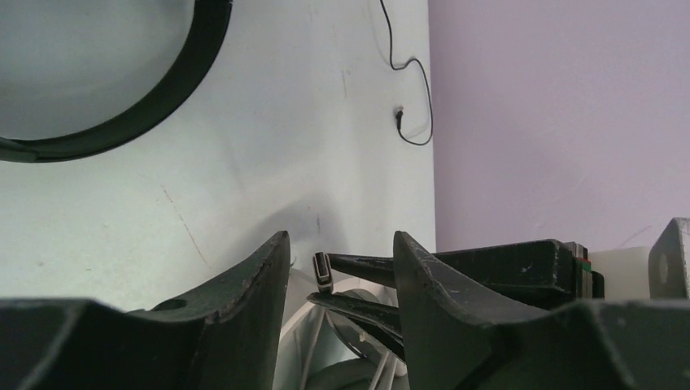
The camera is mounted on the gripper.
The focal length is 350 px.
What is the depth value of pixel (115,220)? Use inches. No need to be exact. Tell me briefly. The depth of pixel (115,220) is 7 inches.
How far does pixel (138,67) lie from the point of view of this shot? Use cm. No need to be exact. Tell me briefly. The depth of pixel (138,67) is 18 centimetres.
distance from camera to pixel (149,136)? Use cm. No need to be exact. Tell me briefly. The estimated depth of pixel (149,136) from the camera is 19 centimetres.
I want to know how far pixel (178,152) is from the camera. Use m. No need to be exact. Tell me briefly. Relative to the camera, pixel (178,152) sits at a depth of 0.21 metres.
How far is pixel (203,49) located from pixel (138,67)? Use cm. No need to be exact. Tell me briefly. Measured in 3D, the distance from pixel (203,49) to pixel (138,67) is 3 centimetres.
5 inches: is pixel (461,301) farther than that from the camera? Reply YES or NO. NO
